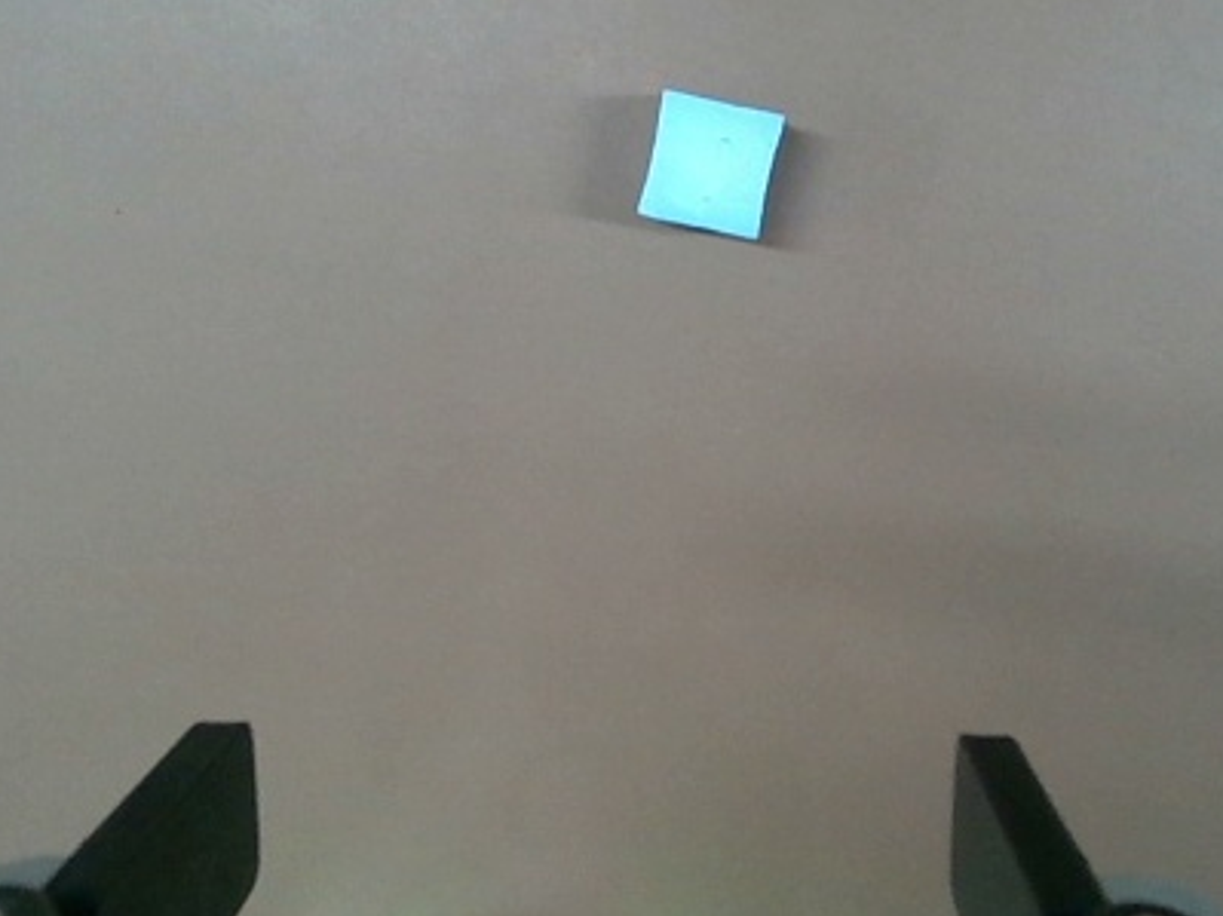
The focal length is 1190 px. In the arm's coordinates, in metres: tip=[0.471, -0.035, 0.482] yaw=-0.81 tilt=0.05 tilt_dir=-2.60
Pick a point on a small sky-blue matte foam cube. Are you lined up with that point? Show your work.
Small sky-blue matte foam cube: pixel (715, 148)
Spot straight below the gripper: (672, 348)
Offset right in the picture: about 0.023 m
Offset up in the picture: about 0.105 m
Picture right, in the arm's axes = (cos(yaw), sin(yaw)) = (cos(-0.81), sin(-0.81)) = (0.689, -0.724)
Picture up, in the arm's axes = (-sin(yaw), cos(yaw)) = (0.724, 0.689)
Move = offset right * picture right + offset up * picture up = 0.023 * (0.689, -0.724) + 0.105 * (0.724, 0.689) = (0.092, 0.056) m
Target = tip + move = (0.471, -0.035) + (0.092, 0.056) = (0.563, 0.021) m
Length of the move = sqrt(0.092^2 + 0.056^2) = 0.108 m
Lined up (within 0.02 m)? 0.108 >= 0.02, so no
